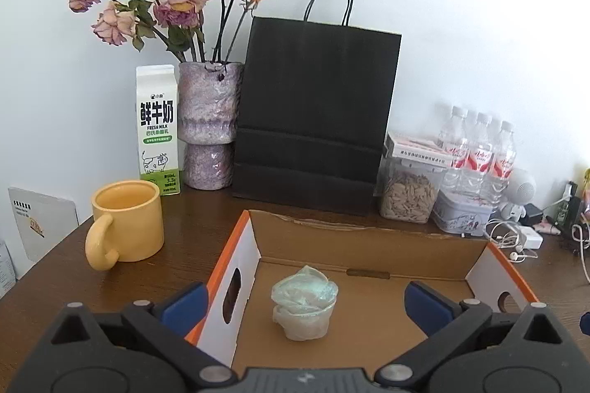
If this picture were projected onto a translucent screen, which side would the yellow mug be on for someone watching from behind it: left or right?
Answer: right
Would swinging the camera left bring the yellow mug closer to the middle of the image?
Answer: yes
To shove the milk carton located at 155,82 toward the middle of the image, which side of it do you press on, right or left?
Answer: left
